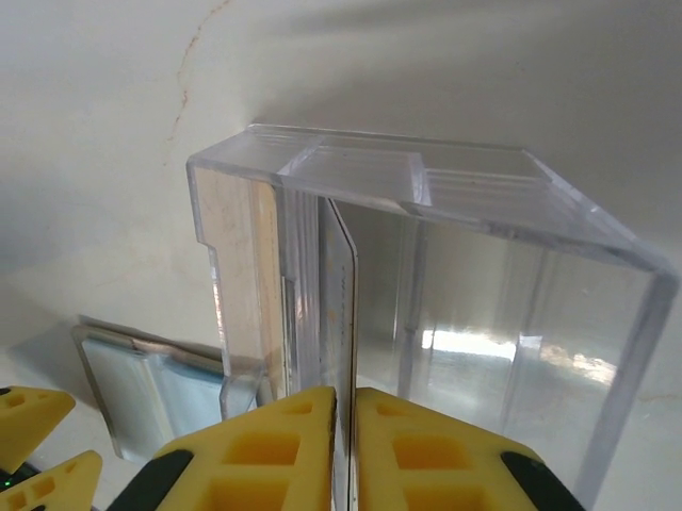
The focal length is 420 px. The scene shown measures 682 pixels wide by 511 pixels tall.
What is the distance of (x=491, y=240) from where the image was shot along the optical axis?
0.401ft

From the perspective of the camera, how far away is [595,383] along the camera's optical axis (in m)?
0.123

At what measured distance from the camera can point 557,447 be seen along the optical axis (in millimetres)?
136

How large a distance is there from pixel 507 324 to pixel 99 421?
30.8 centimetres

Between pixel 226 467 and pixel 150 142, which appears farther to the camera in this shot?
pixel 150 142

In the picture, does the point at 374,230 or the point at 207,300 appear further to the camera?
the point at 207,300

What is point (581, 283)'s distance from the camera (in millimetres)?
115

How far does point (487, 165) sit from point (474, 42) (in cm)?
3.2

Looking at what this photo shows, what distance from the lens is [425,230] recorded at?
13.1 centimetres

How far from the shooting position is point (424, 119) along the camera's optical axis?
11.9cm

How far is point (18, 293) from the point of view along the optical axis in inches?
11.53

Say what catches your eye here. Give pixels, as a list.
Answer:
- orange-tan card [243, 266]
- pale credit card [344, 298]
- clear plastic box [501, 277]

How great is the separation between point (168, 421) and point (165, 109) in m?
0.169

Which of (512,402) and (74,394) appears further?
(74,394)

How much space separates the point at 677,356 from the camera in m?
0.110

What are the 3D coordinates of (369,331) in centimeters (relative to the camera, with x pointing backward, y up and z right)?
(-15.6, -2.8, 1.1)

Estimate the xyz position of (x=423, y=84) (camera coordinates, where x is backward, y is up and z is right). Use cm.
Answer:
(-11.6, 4.8, 2.4)

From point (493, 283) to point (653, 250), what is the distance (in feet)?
0.133
